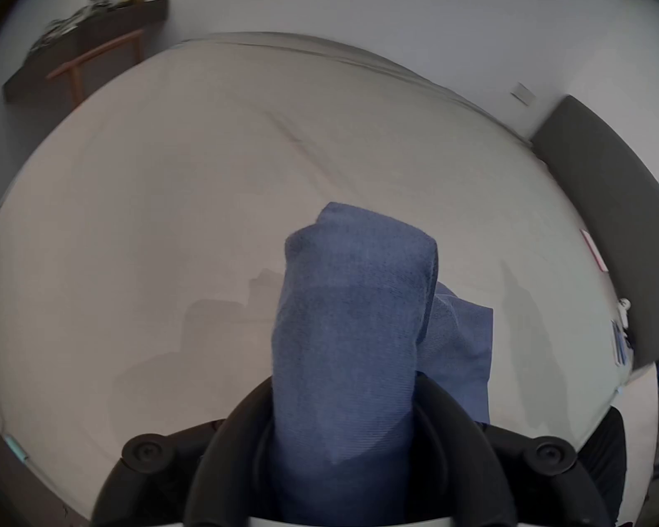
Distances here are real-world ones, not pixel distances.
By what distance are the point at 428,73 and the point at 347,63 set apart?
22.78 inches

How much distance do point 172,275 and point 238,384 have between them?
0.107 meters

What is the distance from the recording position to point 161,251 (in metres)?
0.186

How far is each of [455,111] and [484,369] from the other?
911mm

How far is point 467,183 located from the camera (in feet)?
1.268

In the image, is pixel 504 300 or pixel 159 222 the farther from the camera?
pixel 504 300

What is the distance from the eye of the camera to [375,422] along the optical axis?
0.213ft

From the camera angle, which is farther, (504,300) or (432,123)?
(432,123)

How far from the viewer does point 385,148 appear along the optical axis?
359 millimetres

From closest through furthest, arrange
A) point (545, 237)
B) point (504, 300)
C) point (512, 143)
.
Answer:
point (504, 300) < point (545, 237) < point (512, 143)

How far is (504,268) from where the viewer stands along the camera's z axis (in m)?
0.291

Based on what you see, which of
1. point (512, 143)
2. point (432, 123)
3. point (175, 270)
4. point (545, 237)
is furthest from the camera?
point (512, 143)

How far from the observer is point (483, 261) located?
0.284 m

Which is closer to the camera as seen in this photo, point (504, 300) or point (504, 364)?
point (504, 364)

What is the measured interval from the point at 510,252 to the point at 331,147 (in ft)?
1.109

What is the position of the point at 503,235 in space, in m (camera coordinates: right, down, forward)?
(0.302, -0.049, 0.336)

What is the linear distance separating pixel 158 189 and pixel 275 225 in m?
0.149

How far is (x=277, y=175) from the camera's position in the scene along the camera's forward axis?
0.265 metres

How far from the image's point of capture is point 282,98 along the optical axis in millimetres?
375

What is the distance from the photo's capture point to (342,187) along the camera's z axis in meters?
0.279

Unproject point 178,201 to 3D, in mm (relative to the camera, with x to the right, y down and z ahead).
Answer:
(-163, -65, 215)

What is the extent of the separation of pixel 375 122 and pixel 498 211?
300mm

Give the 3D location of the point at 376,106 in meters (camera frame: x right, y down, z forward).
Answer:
(0.101, -0.366, 0.461)
